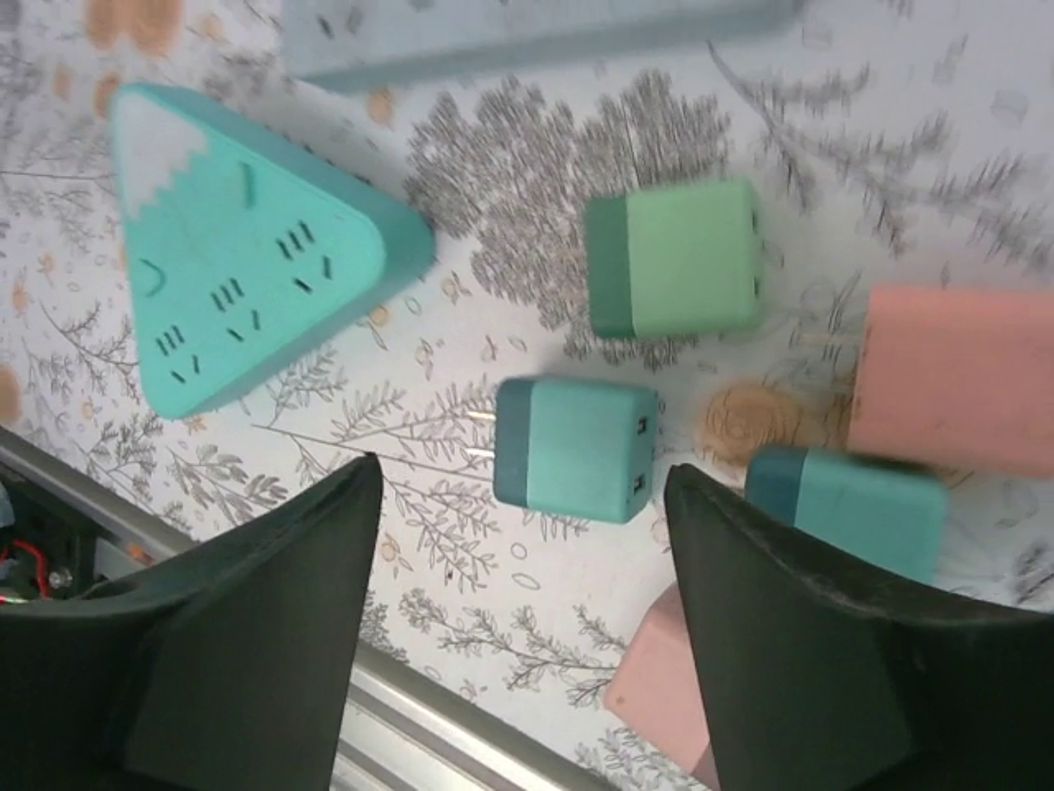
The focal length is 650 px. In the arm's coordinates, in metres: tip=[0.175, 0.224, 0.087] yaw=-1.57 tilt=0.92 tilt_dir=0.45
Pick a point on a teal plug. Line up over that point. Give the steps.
Teal plug: at (577, 449)
Spot straight below the gripper: (602, 450)
Error right in the image ≈ -0.008 m
Error up in the image ≈ -0.001 m
Image right, in the arm's axes = (cos(yaw), sin(yaw)) = (cos(-1.57), sin(-1.57)) = (0.001, -1.000)
Image up, in the arm's axes = (-sin(yaw), cos(yaw)) = (1.000, 0.001)
Move = error right * image right + error up * image up = -0.008 * (0.001, -1.000) + (-0.001) * (1.000, 0.001) = (-0.001, 0.008) m
Goal = tip + move = (0.175, 0.224) + (-0.001, 0.008) = (0.174, 0.232) m
Distance to move = sqrt((-0.001)^2 + 0.008^2) = 0.008 m
Lined up before the move (within 0.02 m)? 0.008 < 0.02, so yes
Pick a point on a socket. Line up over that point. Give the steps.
Socket: at (249, 248)
Spot straight below the gripper: (602, 450)
Error right in the image ≈ -0.136 m
Error up in the image ≈ 0.065 m
Image right, in the arm's axes = (cos(yaw), sin(yaw)) = (cos(-1.57), sin(-1.57)) = (0.001, -1.000)
Image up, in the arm's axes = (-sin(yaw), cos(yaw)) = (1.000, 0.001)
Move = error right * image right + error up * image up = -0.136 * (0.001, -1.000) + 0.065 * (1.000, 0.001) = (0.065, 0.136) m
Goal = tip + move = (0.175, 0.224) + (0.065, 0.136) = (0.240, 0.360) m
Distance to move = sqrt(0.065^2 + 0.136^2) = 0.151 m
Lined up before the move (within 0.02 m)? 0.151 >= 0.02, so no
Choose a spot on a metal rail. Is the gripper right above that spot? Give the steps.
Metal rail: at (443, 742)
Spot straight below the gripper: (602, 450)
Error right in the image ≈ -0.080 m
Error up in the image ≈ -0.131 m
Image right, in the arm's axes = (cos(yaw), sin(yaw)) = (cos(-1.57), sin(-1.57)) = (0.001, -1.000)
Image up, in the arm's axes = (-sin(yaw), cos(yaw)) = (1.000, 0.001)
Move = error right * image right + error up * image up = -0.080 * (0.001, -1.000) + (-0.131) * (1.000, 0.001) = (-0.131, 0.080) m
Goal = tip + move = (0.175, 0.224) + (-0.131, 0.080) = (0.044, 0.304) m
Distance to move = sqrt((-0.131)^2 + 0.080^2) = 0.153 m
Lined up (within 0.02 m)? 0.153 >= 0.02, so no
